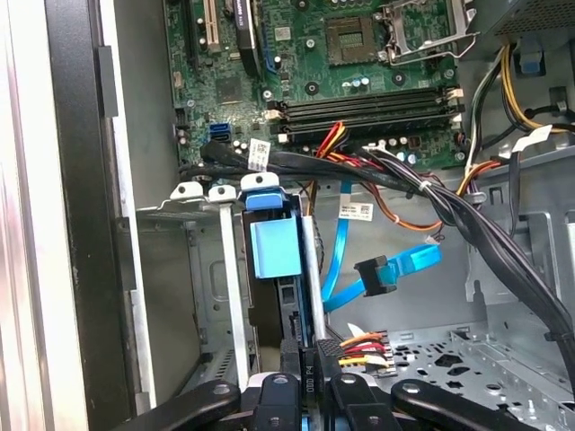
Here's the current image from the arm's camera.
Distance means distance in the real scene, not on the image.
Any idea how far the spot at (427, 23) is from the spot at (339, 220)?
19.1 cm
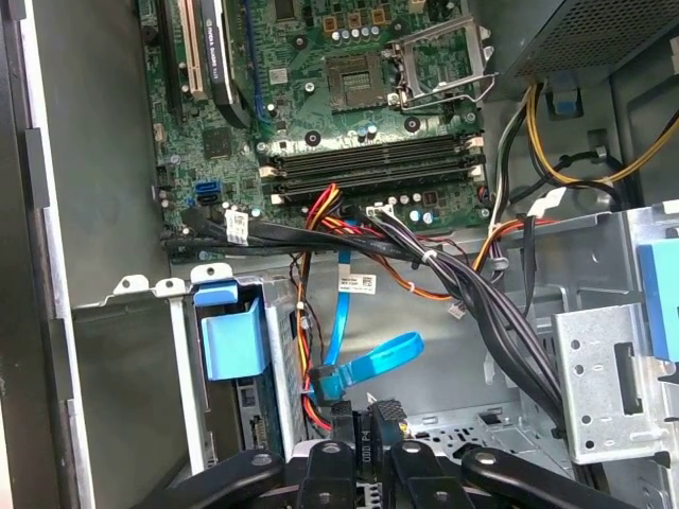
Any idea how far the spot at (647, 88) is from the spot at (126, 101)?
35.9 cm
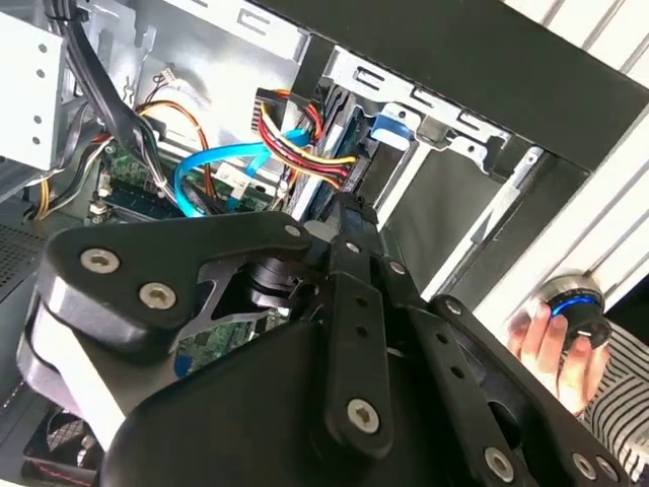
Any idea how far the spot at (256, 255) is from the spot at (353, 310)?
2.9 cm
